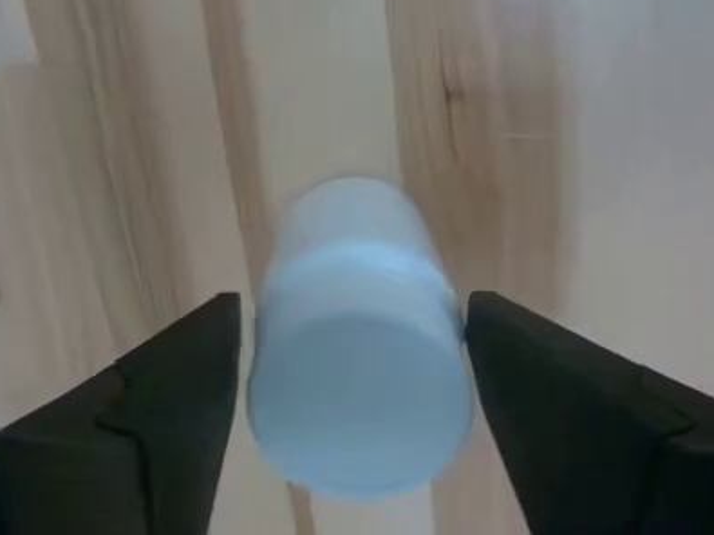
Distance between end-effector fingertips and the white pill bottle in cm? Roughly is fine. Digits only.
2

